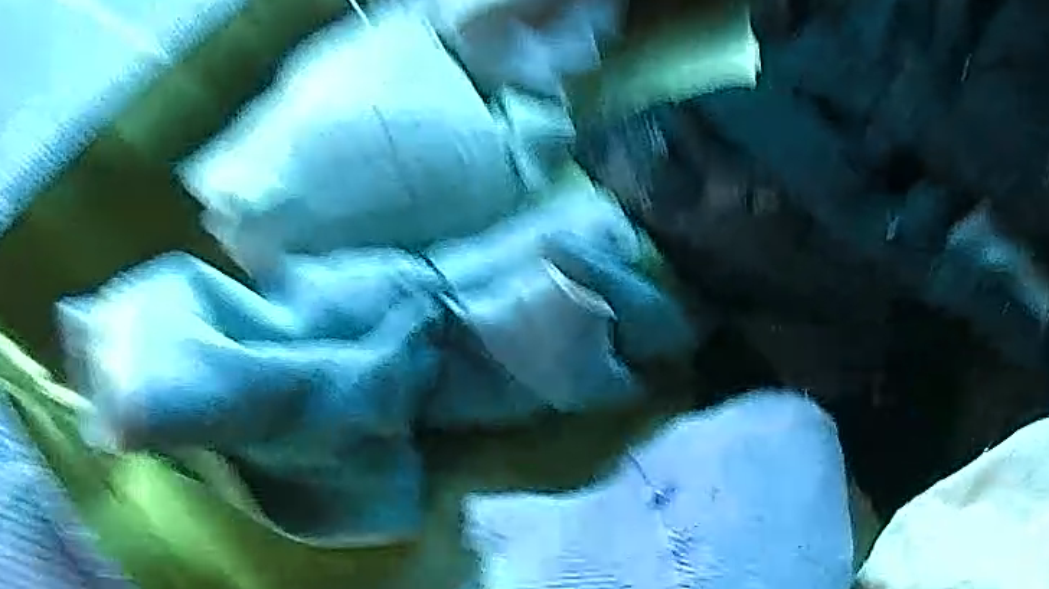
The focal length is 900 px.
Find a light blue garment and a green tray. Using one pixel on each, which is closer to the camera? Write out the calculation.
Light blue garment: at (314, 378), depth ~ 18.2 cm
Green tray: at (107, 209), depth ~ 21.3 cm
Compare the depths: 18.2 < 21.3
Closer to the camera: light blue garment
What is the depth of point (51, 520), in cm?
18.6
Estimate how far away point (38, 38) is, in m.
0.271
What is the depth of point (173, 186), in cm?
22.6
